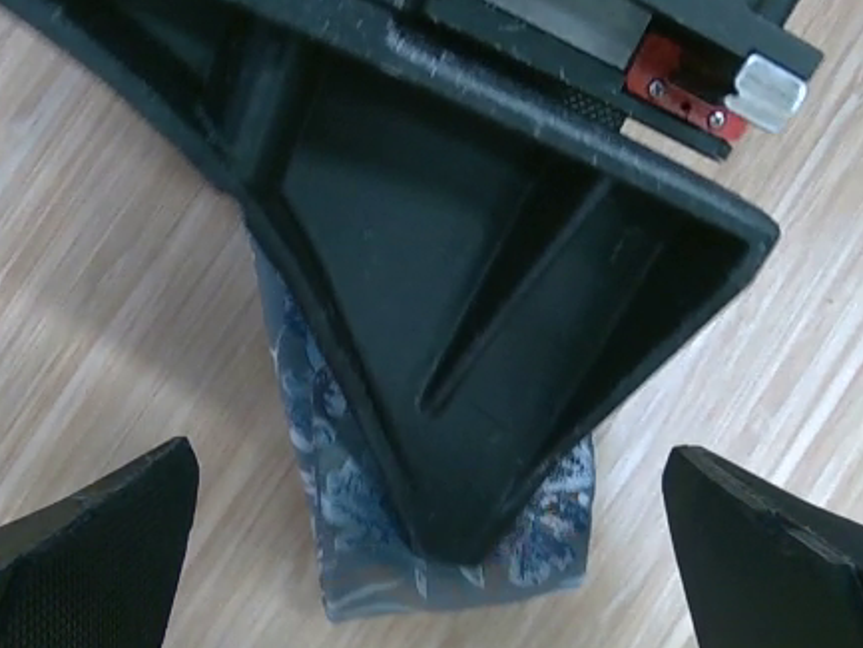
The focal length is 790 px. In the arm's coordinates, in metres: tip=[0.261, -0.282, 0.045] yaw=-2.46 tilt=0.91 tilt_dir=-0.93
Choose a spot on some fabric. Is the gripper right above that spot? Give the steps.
Fabric: pixel (369, 571)
Going straight down, the gripper lands at: (436, 457)
Offset right in the picture ≈ -0.012 m
Offset up in the picture ≈ -0.018 m
Picture right, in the arm's axes = (cos(yaw), sin(yaw)) = (cos(-2.46), sin(-2.46)) = (-0.777, -0.630)
Picture up, in the arm's axes = (-sin(yaw), cos(yaw)) = (0.630, -0.777)
Move = offset right × picture right + offset up × picture up = -0.012 × (-0.777, -0.630) + (-0.018) × (0.630, -0.777) = (-0.002, 0.022) m
New position = tip + move = (0.261, -0.282) + (-0.002, 0.022) = (0.259, -0.260) m
Distance to move = √((-0.002)² + 0.022²) = 0.022 m
Lined up (within 0.02 m)? 0.022 ≥ 0.02, so no
